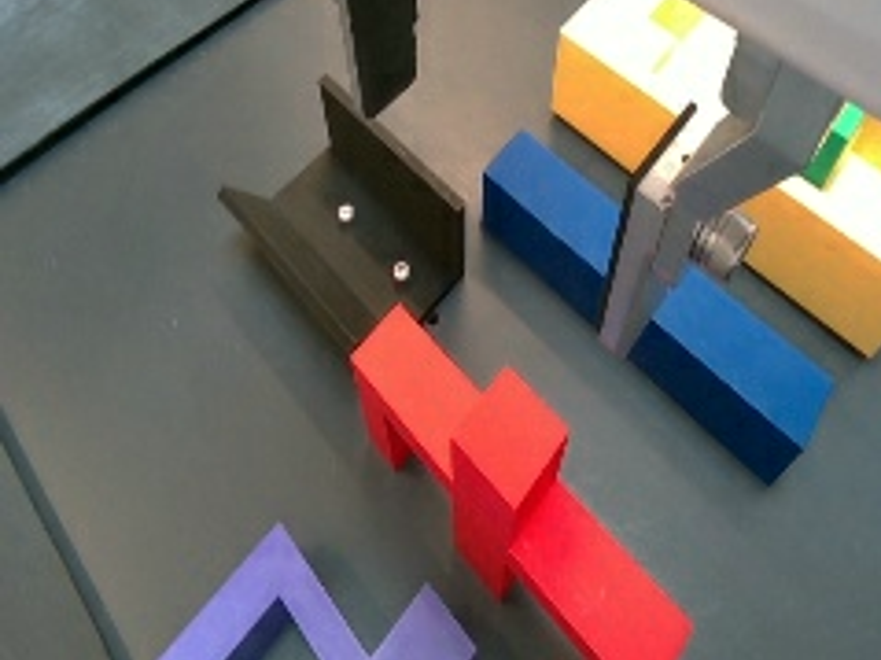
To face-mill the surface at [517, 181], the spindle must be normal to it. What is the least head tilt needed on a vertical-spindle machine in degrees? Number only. 1
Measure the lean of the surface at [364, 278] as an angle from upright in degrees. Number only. 90
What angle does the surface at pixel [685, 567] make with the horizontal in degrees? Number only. 0
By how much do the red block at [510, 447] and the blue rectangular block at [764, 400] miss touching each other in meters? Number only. 0.10
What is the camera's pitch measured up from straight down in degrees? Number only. 31
